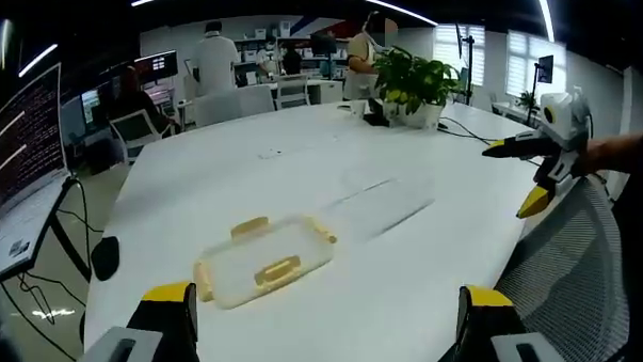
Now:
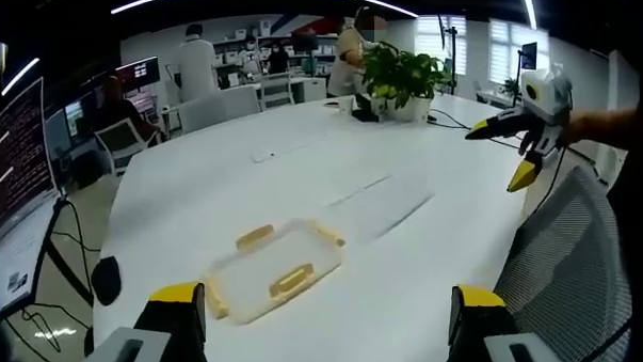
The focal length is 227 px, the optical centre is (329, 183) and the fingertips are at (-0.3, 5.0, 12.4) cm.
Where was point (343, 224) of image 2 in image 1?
[338, 223]
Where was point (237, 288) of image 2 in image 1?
[225, 275]
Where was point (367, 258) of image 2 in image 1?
[360, 257]
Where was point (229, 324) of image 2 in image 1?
[215, 307]
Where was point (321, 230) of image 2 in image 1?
[315, 227]
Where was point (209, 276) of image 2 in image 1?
[200, 261]
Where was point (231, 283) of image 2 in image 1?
[220, 270]
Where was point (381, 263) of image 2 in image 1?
[372, 262]
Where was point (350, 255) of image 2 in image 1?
[341, 252]
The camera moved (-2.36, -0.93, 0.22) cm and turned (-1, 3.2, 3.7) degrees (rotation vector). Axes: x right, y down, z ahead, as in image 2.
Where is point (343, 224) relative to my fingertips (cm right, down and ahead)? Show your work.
Match in image 1: (338, 223)
Lens distortion: small
Corrected for the turn = (338, 223) rotated by (1, -3.2, -3.7) degrees = (328, 219)
Parallax in x = 328 - 343 = -15 px
Pixels from centre = 328 - 329 = -1 px
Depth = (focal length × move right - pixels from centre × move ahead) / parallax = (227 × (-2.36) - (-1) × 0.22) / (-15) = (-535.72 - (-0.22)) / (-15) = -535.5 / (-15) = 35.7 cm
Right of the camera ≈ 2.4 cm
Down from the camera ≈ 6.7 cm
From the fingertips = (right, down, depth) - fingertips = (2.4, 6.7, 35.7) - (-0.3, 5.0, 12.4) = (2.7, 1.7, 23.3) cm
Between the fingers? no
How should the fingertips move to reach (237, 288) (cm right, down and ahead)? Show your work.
Match in image 1: (225, 275)
Lens distortion: noticeable, but triangulation still works here
Corrected for the turn = (225, 275) rotated by (1, -3.2, -3.7) degrees = (216, 280)
Parallax in x = 216 - 237 = -21 px
Pixels from centre = 216 - 329 = -113 px
Depth = (focal length × move right - pixels from centre × move ahead) / parallax = (227 × (-2.36) - (-113) × 0.22) / (-21) = (-535.72 - (-24.86)) / (-21) = -510.86 / (-21) = 24.3 cm
Right of the camera ≈ -11.4 cm
Down from the camera ≈ 13.1 cm
From the fingertips = (right, down, depth) - fingertips = (-11.4, 13.1, 24.3) - (-0.3, 5.0, 12.4) = (-11.1, 8.1, 11.9) cm
Between the fingers? no
